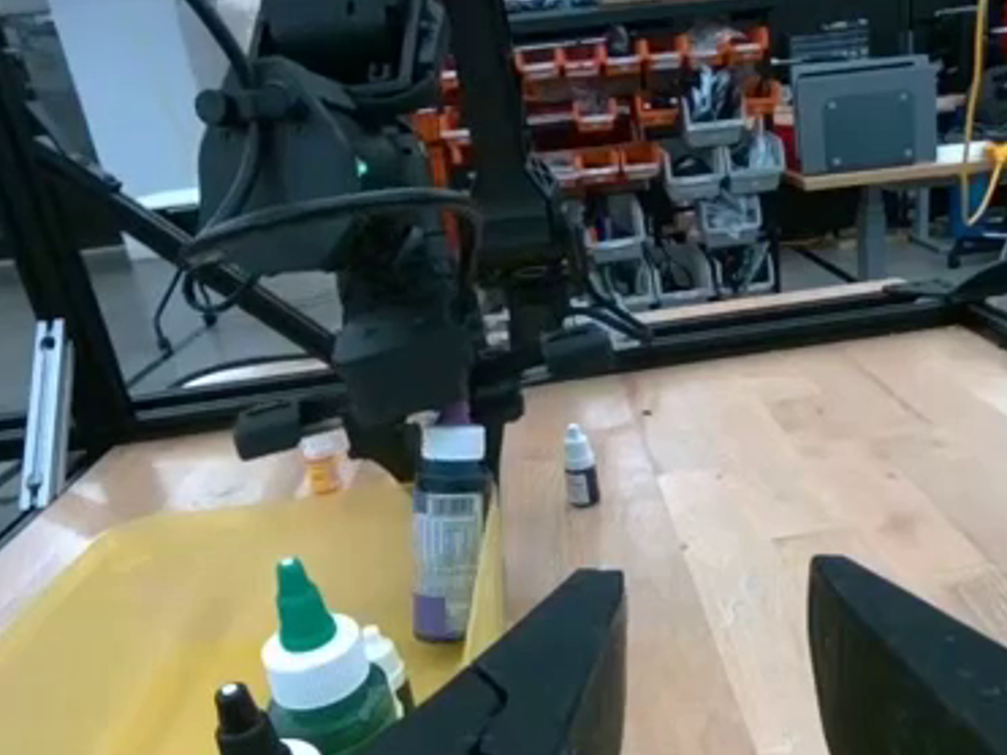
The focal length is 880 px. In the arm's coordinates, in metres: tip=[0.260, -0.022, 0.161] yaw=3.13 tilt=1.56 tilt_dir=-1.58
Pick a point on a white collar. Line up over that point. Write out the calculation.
White collar: pixel (324, 674)
Spot straight below the gripper: below the picture
Error right in the picture ≈ -0.105 m
Error up in the picture ≈ 0.102 m
Picture right, in the arm's axes = (cos(yaw), sin(yaw)) = (cos(3.13), sin(3.13)) = (-1.000, 0.012)
Picture up, in the arm's axes = (-sin(yaw), cos(yaw)) = (-0.012, -1.000)
Move = error right · picture right + error up · picture up = -0.105 · (-1.000, 0.012) + 0.102 · (-0.012, -1.000) = (0.104, -0.103) m
Goal = tip + move = (0.260, -0.022) + (0.104, -0.103) = (0.364, -0.125) m
Distance to move = √(0.104² + (-0.103)²) = 0.146 m
Lined up before the move (within 0.02 m)? 0.146 ≥ 0.02, so no
